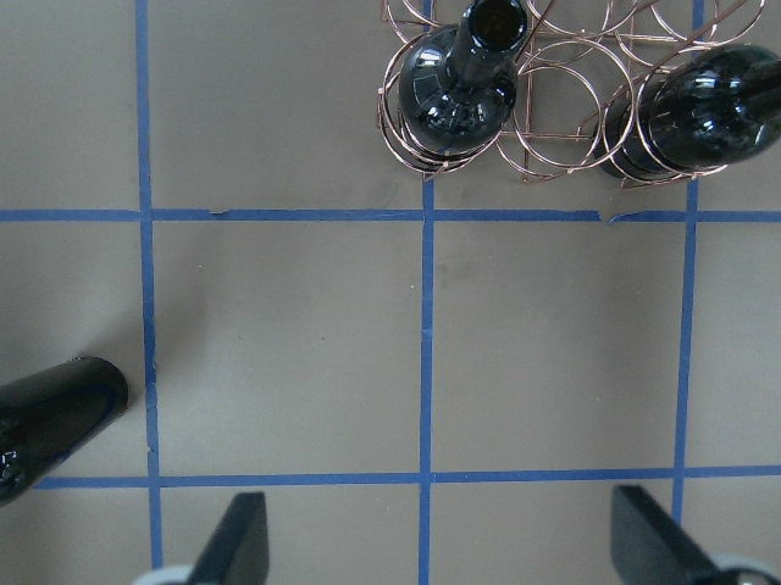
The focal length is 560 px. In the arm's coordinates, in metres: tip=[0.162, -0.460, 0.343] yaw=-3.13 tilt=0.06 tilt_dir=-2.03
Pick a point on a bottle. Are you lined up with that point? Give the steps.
Bottle: pixel (457, 82)
Where the gripper would land: (397, 344)
Error right in the image ~ 0.028 m
Error up in the image ~ 0.165 m
Image right, in the arm's axes = (cos(yaw), sin(yaw)) = (cos(-3.13), sin(-3.13)) = (-1.000, -0.012)
Image up, in the arm's axes = (-sin(yaw), cos(yaw)) = (0.012, -1.000)
Move = error right * image right + error up * image up = 0.028 * (-1.000, -0.012) + 0.165 * (0.012, -1.000) = (-0.026, -0.165) m
Goal = tip + move = (0.162, -0.460) + (-0.026, -0.165) = (0.136, -0.625) m
Length of the move = sqrt((-0.026)**2 + (-0.165)**2) = 0.167 m
Lined up (within 0.02 m)? 0.167 >= 0.02, so no
